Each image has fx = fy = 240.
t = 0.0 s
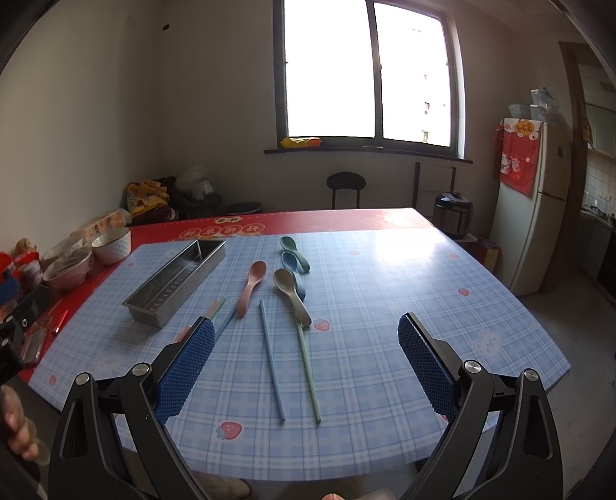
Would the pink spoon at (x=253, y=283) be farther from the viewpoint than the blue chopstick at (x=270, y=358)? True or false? True
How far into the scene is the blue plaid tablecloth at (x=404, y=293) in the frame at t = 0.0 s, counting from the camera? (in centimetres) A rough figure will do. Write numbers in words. Forty-two centimetres
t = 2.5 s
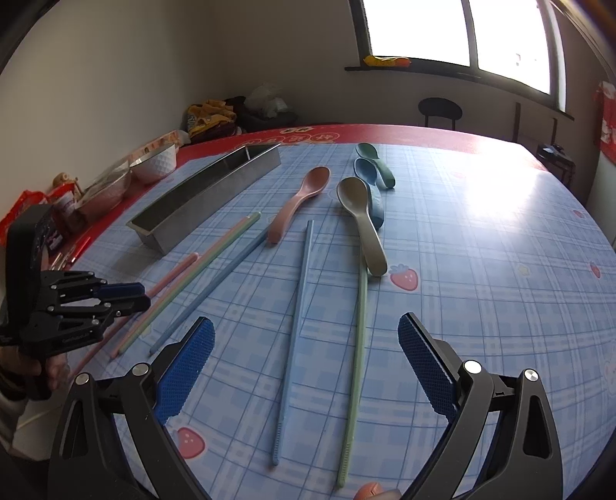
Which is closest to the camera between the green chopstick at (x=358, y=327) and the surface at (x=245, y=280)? The green chopstick at (x=358, y=327)
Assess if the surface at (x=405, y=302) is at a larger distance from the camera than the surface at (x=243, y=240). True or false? False
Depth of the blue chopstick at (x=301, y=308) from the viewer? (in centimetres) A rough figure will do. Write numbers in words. Eighteen centimetres
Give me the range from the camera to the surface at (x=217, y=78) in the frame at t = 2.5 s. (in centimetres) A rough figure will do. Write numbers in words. One hundred eleven centimetres
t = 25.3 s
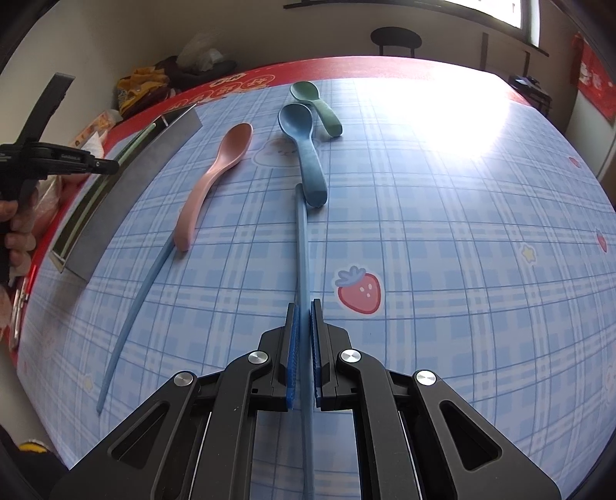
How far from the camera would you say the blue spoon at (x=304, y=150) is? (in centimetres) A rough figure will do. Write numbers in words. Eighteen centimetres
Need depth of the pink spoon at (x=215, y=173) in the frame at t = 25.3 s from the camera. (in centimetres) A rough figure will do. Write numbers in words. Nineteen centimetres
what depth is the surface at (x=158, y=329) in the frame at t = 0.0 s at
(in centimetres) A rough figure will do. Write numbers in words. Thirty-five centimetres
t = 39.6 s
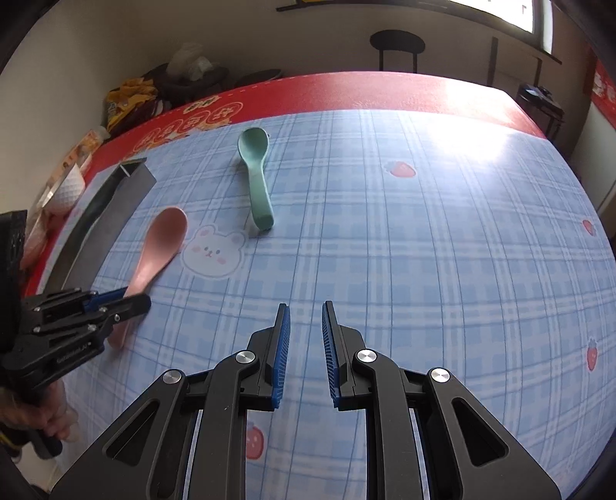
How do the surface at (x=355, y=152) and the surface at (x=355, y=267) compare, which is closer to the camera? The surface at (x=355, y=267)
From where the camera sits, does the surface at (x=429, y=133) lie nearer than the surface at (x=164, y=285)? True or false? False
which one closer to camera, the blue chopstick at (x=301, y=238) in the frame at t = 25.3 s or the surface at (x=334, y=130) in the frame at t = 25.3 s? The blue chopstick at (x=301, y=238) in the frame at t = 25.3 s
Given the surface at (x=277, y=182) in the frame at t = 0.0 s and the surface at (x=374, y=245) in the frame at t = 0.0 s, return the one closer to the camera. The surface at (x=374, y=245) in the frame at t = 0.0 s
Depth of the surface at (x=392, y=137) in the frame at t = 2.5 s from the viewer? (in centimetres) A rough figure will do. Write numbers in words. Forty-eight centimetres
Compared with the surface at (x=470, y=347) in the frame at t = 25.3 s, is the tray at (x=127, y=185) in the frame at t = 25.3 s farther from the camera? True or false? True
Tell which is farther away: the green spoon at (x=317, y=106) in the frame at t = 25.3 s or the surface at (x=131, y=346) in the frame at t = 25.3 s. The green spoon at (x=317, y=106) in the frame at t = 25.3 s
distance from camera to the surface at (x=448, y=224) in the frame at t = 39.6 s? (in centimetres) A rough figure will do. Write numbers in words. Sixteen centimetres
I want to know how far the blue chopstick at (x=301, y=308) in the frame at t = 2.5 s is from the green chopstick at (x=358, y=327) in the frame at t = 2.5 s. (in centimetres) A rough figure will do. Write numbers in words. Five centimetres
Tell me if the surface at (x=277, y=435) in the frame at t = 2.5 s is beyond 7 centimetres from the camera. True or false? True
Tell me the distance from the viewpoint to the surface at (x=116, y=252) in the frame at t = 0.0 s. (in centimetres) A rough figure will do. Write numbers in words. Fifty-five centimetres
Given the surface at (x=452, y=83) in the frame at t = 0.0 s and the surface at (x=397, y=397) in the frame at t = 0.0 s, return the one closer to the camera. The surface at (x=397, y=397) in the frame at t = 0.0 s
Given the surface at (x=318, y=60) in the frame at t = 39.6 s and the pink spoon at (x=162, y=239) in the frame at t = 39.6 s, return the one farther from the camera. The surface at (x=318, y=60) in the frame at t = 39.6 s
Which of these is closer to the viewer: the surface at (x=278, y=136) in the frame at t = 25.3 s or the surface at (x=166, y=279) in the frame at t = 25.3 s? The surface at (x=166, y=279) in the frame at t = 25.3 s
